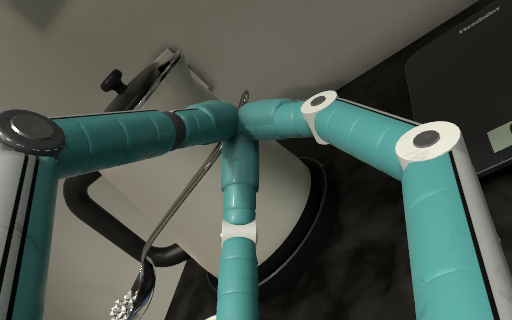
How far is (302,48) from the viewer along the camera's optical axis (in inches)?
23.02

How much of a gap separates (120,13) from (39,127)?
569 mm

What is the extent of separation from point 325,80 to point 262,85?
93 millimetres

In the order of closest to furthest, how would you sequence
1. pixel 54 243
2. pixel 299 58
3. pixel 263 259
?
1. pixel 263 259
2. pixel 299 58
3. pixel 54 243

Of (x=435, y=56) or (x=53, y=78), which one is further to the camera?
(x=53, y=78)

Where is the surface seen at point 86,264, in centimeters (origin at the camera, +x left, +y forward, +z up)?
(44.0, 112.5, -27.1)

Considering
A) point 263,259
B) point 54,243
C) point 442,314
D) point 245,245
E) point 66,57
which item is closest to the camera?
point 442,314

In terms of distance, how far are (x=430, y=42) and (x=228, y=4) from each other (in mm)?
256

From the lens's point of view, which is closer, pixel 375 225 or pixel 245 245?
pixel 245 245

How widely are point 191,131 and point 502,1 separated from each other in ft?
1.368

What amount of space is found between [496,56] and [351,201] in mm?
182

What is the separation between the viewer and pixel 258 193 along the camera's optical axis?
0.396 m

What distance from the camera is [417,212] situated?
0.080 m

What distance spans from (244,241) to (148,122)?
0.059 m

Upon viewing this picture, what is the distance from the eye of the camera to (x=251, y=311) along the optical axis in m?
0.142

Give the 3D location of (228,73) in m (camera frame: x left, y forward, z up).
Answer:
(0.040, 0.636, 0.127)

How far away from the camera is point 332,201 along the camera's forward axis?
430 mm

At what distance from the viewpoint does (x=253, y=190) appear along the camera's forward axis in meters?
0.168

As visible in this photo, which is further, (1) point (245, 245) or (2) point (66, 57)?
(2) point (66, 57)

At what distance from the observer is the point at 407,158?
0.306ft

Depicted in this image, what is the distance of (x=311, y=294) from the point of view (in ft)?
1.256

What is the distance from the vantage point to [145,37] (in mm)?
624

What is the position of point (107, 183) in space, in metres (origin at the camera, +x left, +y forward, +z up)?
(0.299, 0.874, -0.047)
